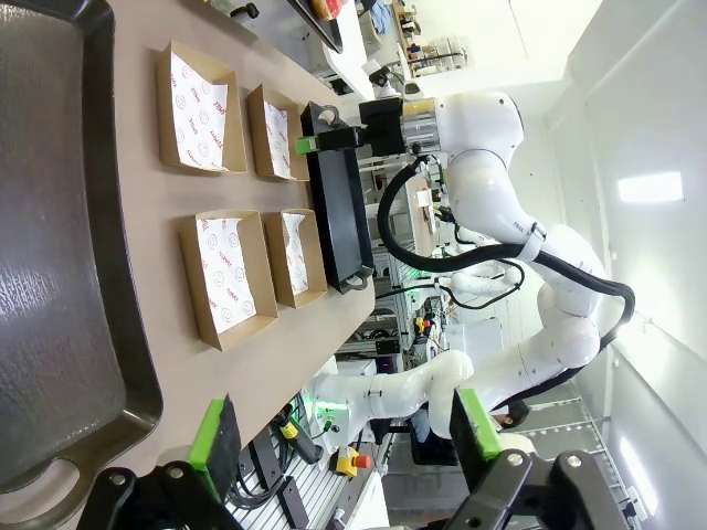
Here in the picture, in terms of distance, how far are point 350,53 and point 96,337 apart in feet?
4.464

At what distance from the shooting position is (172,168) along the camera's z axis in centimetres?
38.7

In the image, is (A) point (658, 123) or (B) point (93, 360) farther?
(A) point (658, 123)

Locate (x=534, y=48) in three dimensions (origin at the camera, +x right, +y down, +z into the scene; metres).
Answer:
(1.864, -2.290, 3.384)

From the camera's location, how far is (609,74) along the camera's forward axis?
256.7 centimetres

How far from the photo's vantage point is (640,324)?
2.657m

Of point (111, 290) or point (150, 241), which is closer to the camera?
point (111, 290)

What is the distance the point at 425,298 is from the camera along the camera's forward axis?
2.780 m

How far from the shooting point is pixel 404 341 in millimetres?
2526

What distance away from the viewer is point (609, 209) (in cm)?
309.6

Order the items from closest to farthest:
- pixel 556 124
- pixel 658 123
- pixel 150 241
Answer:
pixel 150 241 < pixel 658 123 < pixel 556 124

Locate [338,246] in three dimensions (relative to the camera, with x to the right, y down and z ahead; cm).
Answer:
(-3.0, -4.9, 83.9)

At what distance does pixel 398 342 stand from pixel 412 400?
1602mm

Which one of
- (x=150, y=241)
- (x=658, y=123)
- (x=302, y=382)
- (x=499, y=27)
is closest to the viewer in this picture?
(x=150, y=241)

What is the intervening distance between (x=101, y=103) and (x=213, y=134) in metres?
0.199

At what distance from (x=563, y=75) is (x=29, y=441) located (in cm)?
453.5

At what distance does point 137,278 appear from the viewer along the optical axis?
0.327 meters

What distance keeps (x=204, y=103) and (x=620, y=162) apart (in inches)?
134.46

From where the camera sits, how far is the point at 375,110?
0.570 meters

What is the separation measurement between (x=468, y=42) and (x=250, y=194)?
13.486ft

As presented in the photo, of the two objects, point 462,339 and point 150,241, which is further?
point 462,339

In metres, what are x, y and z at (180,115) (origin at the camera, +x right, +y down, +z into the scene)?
(-0.194, -0.175, 0.399)

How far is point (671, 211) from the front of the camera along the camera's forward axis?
2.098 metres
